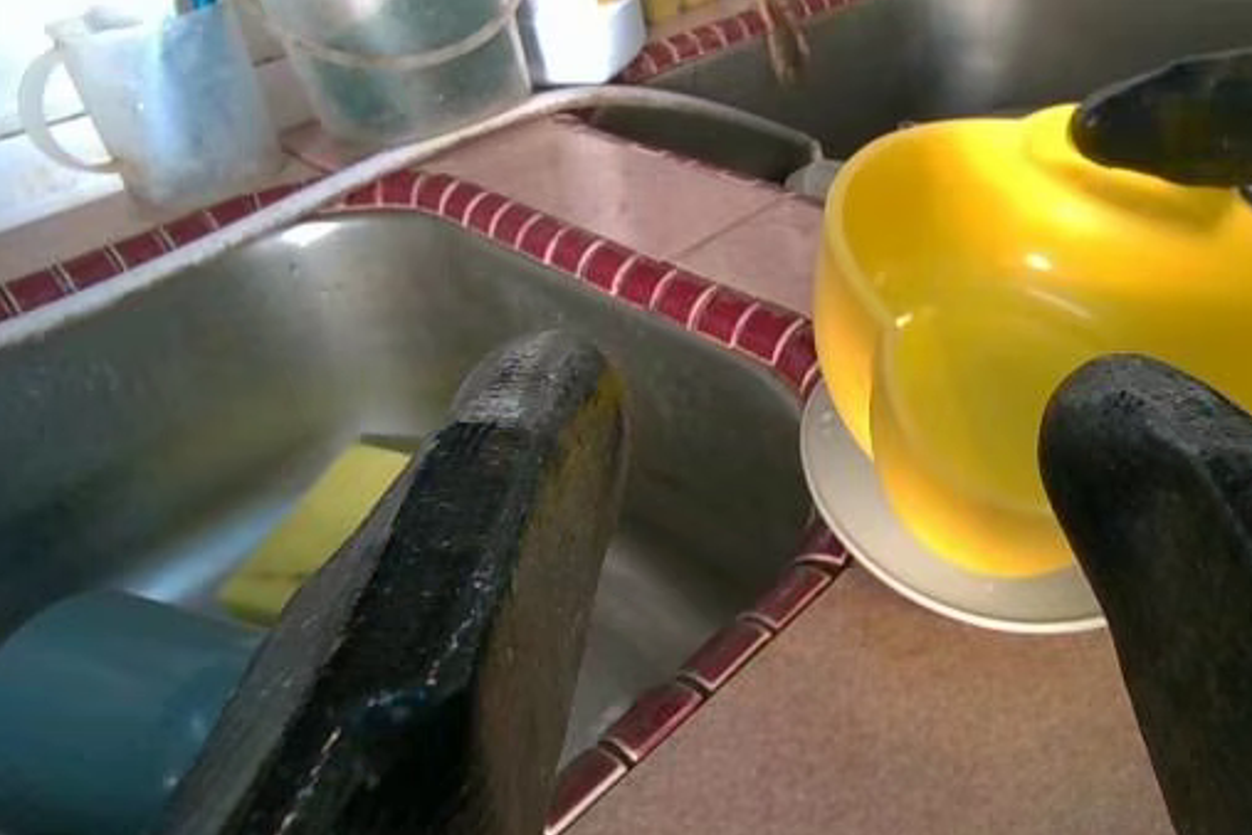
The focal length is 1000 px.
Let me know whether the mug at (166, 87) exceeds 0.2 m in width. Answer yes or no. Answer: no
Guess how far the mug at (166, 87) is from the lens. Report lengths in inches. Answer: 16.0 in
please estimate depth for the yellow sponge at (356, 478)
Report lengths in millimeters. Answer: 455 mm
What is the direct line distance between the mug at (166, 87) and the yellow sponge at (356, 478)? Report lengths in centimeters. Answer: 18.5 cm
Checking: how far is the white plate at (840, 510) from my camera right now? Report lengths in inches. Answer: 8.7 in
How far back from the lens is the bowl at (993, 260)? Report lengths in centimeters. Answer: 25.8 cm
